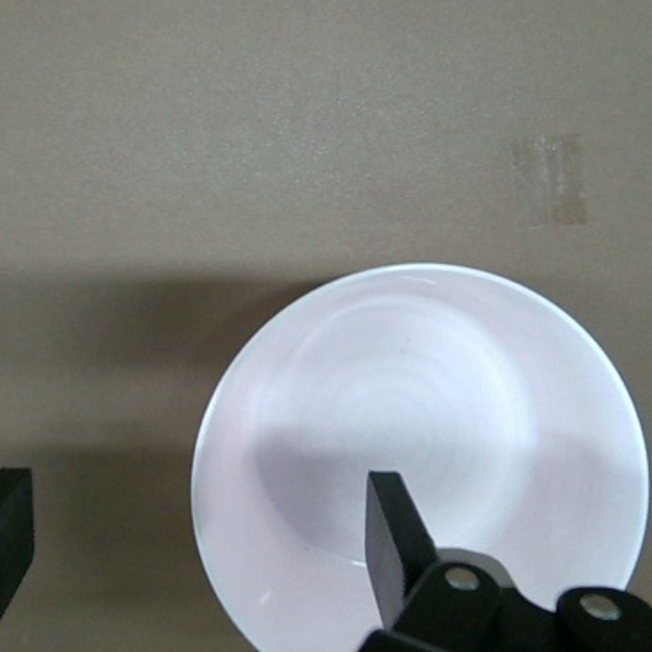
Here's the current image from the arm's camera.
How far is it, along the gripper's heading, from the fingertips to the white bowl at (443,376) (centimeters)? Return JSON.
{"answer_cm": 5.7}
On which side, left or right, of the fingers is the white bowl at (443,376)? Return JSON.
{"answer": "right"}
